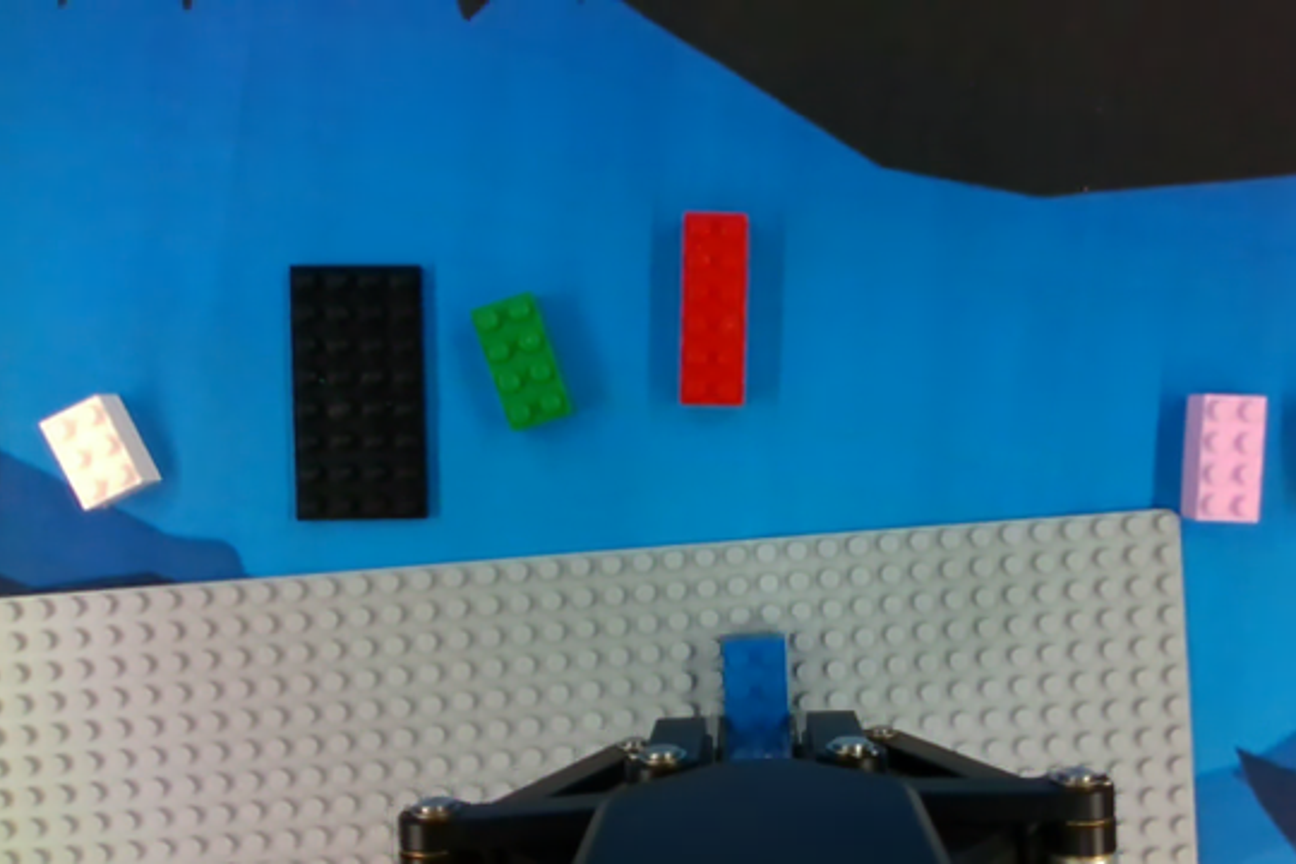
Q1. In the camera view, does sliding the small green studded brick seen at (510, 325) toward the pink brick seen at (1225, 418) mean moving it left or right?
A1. Right.

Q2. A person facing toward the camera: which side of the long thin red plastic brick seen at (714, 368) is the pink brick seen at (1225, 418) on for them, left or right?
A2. Left.

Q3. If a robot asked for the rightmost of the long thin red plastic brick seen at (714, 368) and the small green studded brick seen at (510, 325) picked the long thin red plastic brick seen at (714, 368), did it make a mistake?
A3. No.

